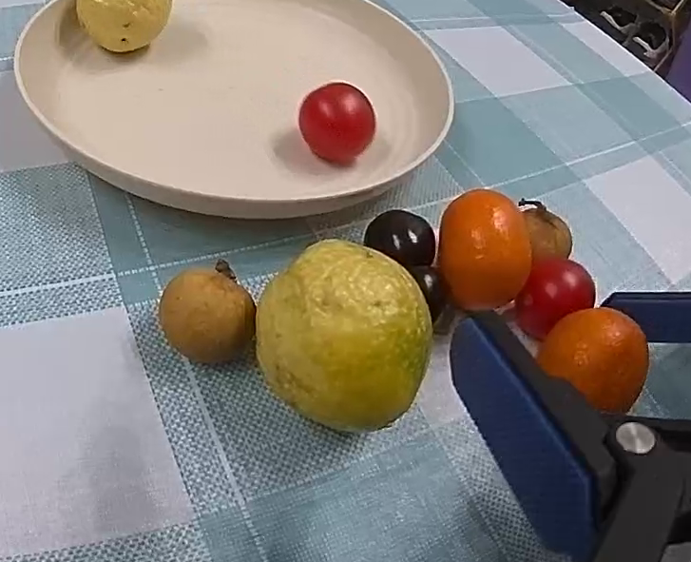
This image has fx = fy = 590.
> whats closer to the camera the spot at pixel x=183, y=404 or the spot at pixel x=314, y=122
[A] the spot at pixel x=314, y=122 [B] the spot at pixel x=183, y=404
[B]
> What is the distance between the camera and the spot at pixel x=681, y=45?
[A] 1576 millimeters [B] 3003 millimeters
[A]
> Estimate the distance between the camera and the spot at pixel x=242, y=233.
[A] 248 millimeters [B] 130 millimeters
[A]
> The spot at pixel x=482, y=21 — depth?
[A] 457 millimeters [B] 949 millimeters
[A]
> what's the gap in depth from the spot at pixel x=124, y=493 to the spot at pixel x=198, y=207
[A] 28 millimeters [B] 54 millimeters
[B]
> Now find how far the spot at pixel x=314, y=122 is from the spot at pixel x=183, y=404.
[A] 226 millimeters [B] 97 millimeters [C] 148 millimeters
[C]
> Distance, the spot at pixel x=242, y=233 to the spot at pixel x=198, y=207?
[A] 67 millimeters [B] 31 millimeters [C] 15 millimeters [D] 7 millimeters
[B]
